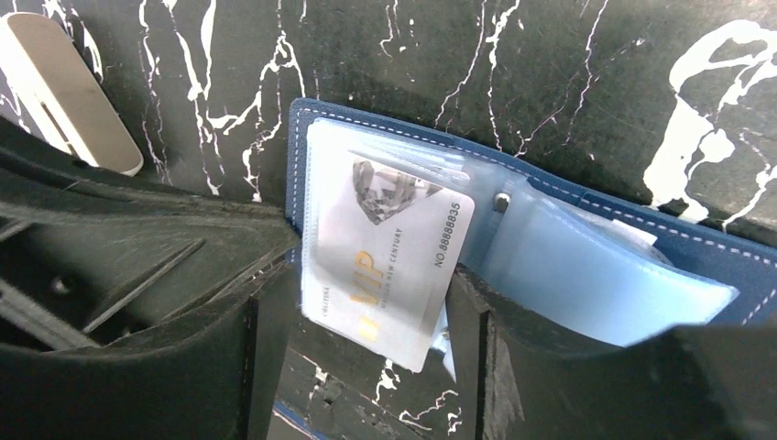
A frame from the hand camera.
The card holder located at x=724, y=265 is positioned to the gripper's right.
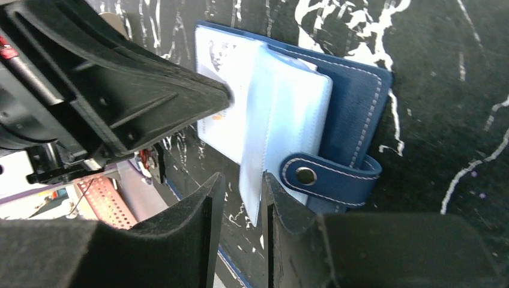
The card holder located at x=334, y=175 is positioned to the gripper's right.
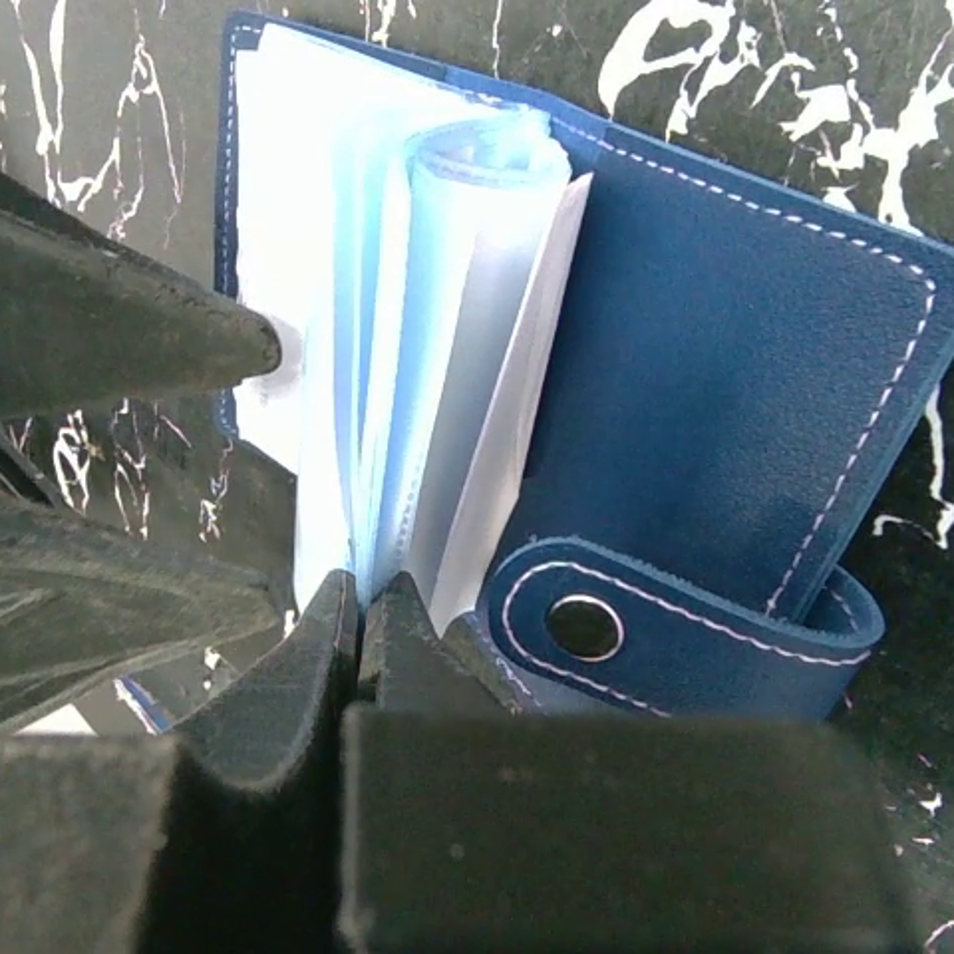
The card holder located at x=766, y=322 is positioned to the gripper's right.
